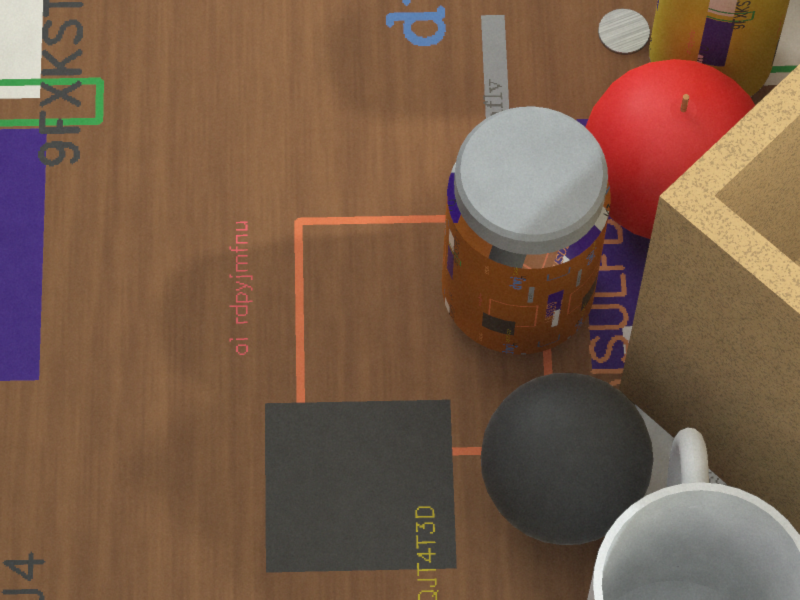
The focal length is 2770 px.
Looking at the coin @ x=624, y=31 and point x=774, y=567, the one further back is the coin @ x=624, y=31.
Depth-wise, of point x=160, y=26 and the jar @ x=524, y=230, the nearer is the jar @ x=524, y=230.
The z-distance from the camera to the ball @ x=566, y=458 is 104.2 centimetres.
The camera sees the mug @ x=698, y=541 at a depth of 104.4 centimetres.
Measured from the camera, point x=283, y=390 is 112.2 centimetres away.
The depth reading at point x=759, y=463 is 106.7 centimetres.
